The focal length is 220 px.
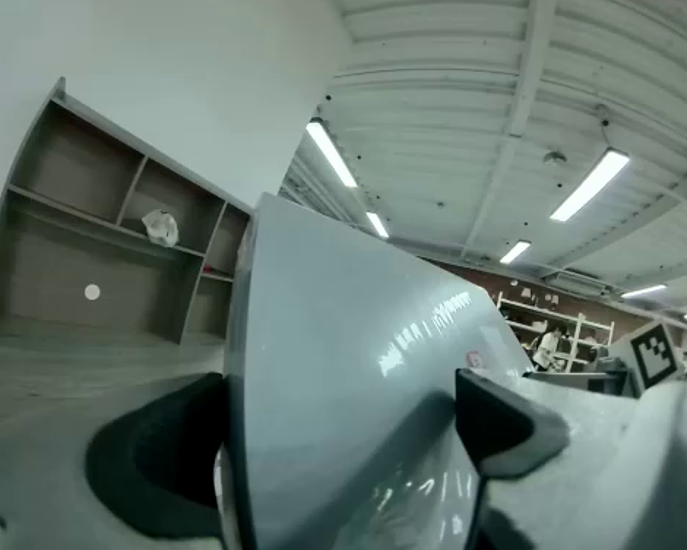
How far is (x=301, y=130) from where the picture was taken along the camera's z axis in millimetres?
1092

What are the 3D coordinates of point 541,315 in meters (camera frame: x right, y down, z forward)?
(4.348, 0.900, 3.837)

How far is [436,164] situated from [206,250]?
8.706ft

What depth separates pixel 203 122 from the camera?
0.629 meters

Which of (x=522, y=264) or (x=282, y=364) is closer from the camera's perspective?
(x=282, y=364)

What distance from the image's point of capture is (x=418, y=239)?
505.6cm

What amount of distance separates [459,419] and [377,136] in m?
2.745

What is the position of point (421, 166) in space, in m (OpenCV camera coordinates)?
(0.989, -1.382, 2.531)

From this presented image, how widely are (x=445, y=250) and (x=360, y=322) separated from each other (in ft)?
18.005

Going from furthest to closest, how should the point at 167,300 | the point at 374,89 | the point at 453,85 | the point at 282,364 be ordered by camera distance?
the point at 374,89
the point at 453,85
the point at 167,300
the point at 282,364

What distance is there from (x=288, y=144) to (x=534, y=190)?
9.280ft

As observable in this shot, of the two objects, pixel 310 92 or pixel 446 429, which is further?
pixel 310 92

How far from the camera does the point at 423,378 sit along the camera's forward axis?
93 mm

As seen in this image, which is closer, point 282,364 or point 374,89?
point 282,364

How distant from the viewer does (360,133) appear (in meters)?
2.293

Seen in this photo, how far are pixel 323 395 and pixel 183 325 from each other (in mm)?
838

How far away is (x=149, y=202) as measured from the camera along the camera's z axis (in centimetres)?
56.6

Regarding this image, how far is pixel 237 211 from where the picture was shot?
81.8 centimetres

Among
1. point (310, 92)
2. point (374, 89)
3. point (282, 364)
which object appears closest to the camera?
point (282, 364)

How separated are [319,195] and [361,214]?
1132 mm

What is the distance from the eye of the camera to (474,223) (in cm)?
343.3

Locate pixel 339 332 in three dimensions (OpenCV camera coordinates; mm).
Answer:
(-1, 23, 85)

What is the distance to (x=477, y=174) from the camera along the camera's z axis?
227.2 centimetres
